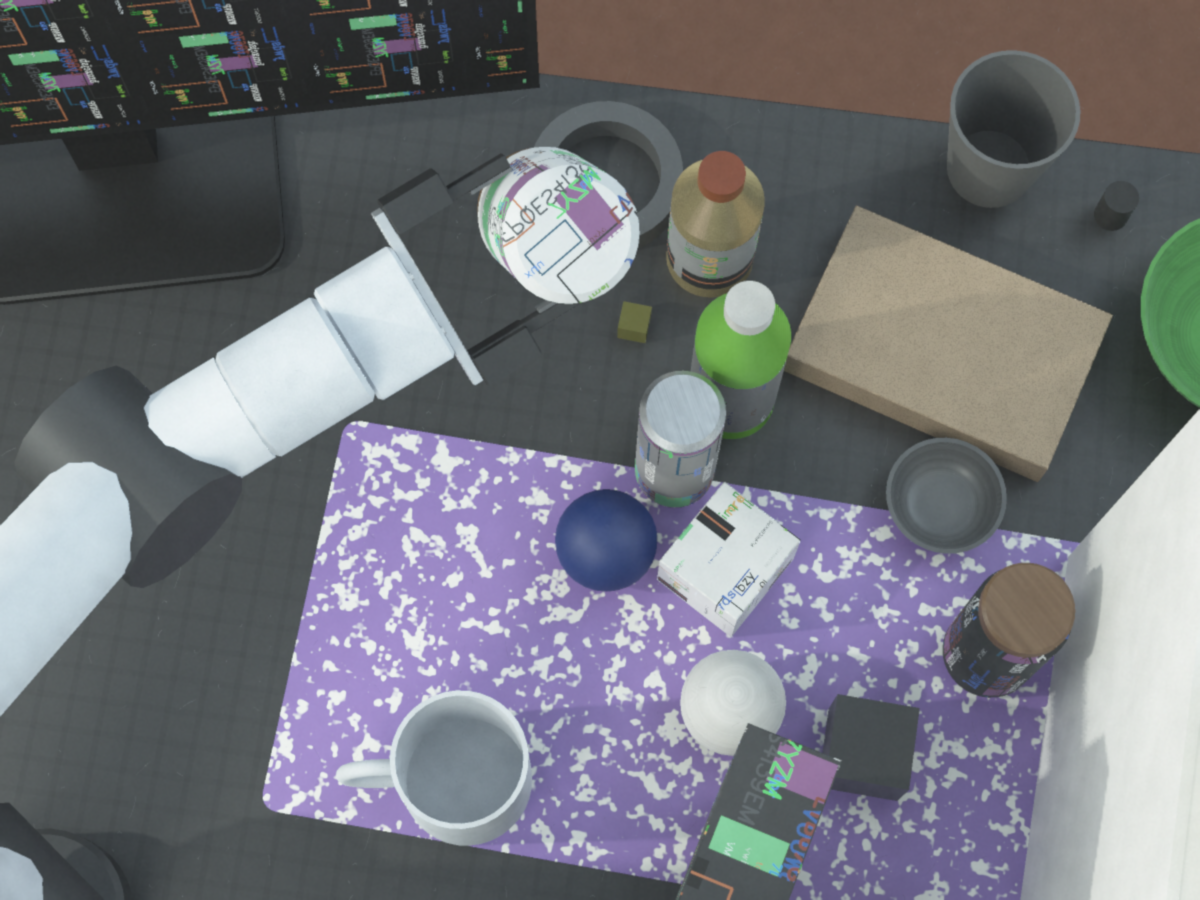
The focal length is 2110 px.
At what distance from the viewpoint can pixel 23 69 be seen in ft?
4.284

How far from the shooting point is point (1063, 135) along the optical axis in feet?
4.641

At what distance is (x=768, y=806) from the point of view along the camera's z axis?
1077 mm

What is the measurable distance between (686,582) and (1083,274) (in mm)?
367

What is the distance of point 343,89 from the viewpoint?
138.2cm

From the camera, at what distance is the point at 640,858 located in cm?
134.4

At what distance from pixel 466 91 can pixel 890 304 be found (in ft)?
1.043

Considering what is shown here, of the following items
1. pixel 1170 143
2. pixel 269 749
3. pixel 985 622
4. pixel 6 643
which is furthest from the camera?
pixel 1170 143

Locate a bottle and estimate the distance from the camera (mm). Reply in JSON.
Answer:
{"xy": [743, 354], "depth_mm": 1293}

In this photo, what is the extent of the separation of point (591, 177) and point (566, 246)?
0.122 feet

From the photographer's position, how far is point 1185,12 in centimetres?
253.3

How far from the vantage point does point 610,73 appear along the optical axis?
2.505 metres

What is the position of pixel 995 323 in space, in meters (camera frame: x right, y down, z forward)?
(0.266, -0.085, 1.419)

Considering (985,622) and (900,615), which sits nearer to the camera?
(985,622)

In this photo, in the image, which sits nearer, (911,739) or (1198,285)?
(911,739)

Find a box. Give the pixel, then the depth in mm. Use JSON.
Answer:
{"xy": [727, 559], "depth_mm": 1347}

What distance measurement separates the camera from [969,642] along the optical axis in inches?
50.92

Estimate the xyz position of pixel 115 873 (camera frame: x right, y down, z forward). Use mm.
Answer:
(-300, 263, 1310)

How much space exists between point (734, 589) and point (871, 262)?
0.254 metres
